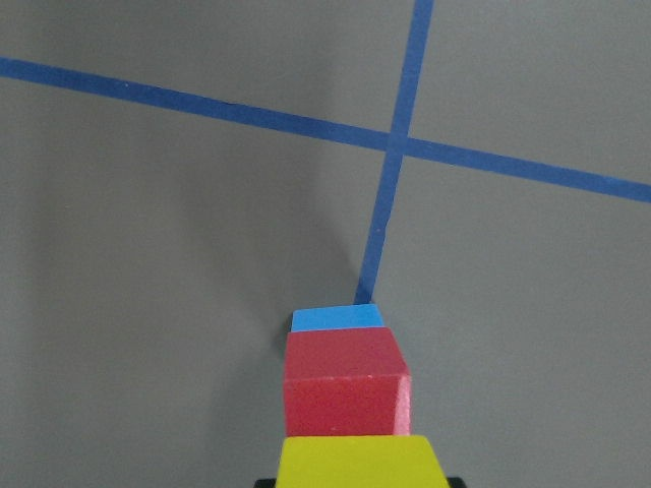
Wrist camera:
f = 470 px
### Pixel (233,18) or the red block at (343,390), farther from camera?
Pixel (233,18) sits farther back.

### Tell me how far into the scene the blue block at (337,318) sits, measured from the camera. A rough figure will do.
That's 0.25 metres.

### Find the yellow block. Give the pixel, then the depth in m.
(360,463), 0.14 metres

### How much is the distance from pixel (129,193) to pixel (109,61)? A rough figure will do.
roughly 0.07 metres

